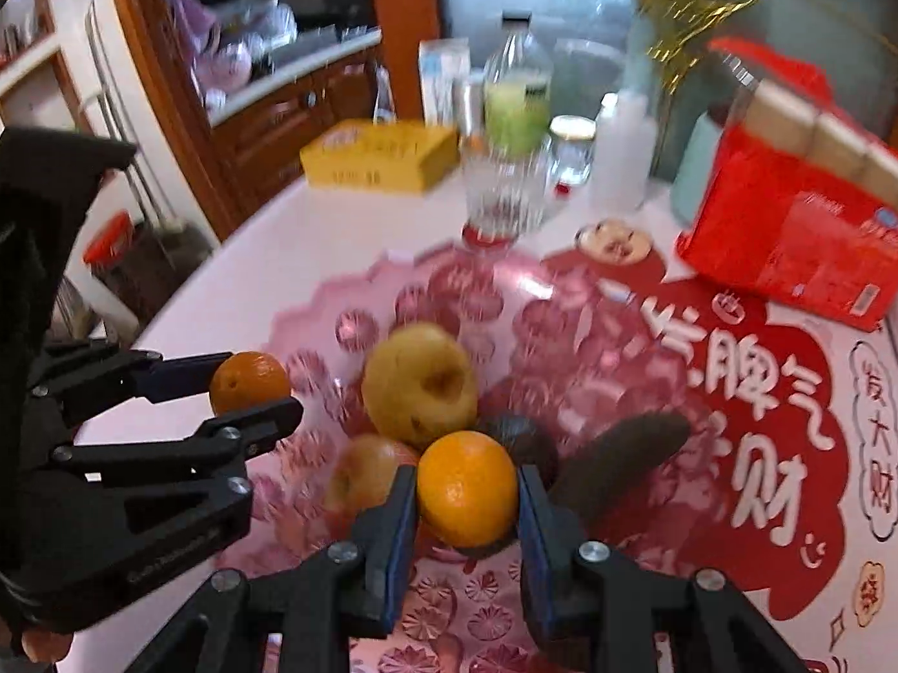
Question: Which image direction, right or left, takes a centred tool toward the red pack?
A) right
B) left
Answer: A

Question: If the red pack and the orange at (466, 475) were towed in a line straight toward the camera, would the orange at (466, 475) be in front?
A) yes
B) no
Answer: A

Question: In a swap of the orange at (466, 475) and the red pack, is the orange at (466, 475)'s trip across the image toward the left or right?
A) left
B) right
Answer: B

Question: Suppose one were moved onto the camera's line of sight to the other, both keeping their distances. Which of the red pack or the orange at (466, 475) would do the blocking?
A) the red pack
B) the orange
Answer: B

